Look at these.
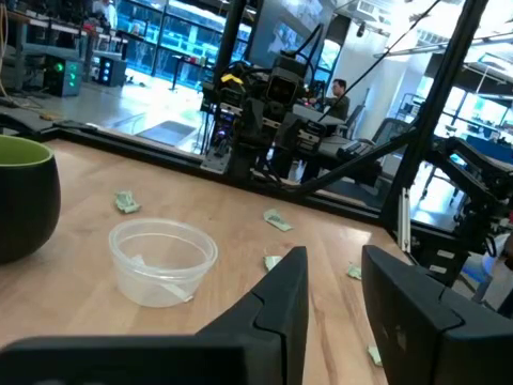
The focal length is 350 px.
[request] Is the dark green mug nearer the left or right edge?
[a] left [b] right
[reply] a
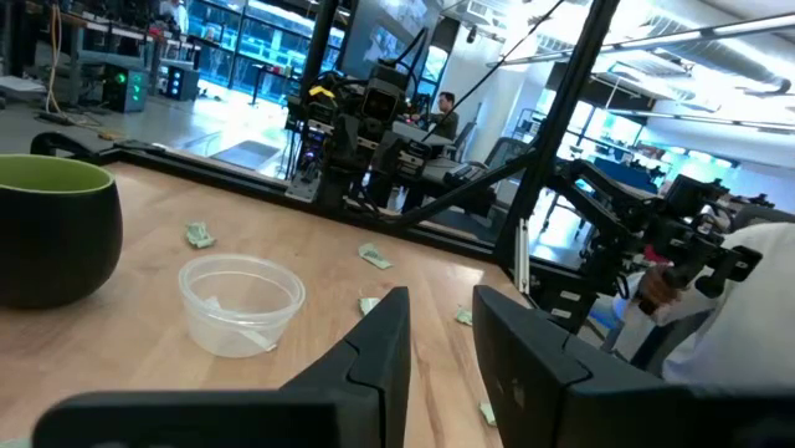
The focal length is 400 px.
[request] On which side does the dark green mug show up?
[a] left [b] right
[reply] a
